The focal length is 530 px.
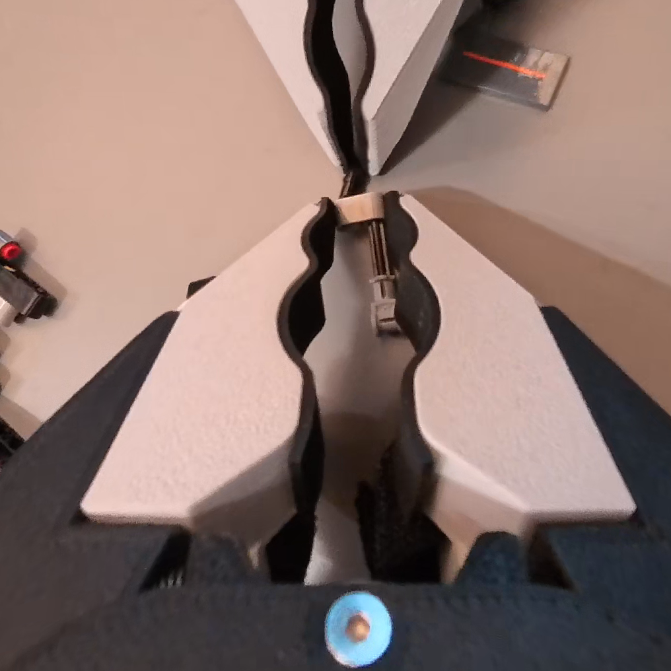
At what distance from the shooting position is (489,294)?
0.315ft

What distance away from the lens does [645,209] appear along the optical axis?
0.129 meters

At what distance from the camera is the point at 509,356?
8.4 centimetres

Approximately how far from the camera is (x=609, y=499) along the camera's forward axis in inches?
2.59

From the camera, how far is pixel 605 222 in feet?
0.433

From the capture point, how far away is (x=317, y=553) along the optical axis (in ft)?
0.488

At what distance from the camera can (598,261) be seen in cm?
13.2

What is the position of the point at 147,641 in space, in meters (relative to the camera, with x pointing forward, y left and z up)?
(0.054, 0.017, -0.027)

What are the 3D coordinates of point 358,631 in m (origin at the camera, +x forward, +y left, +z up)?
(0.057, -0.003, -0.028)

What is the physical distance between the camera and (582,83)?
0.444 feet

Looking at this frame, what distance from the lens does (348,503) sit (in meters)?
0.147
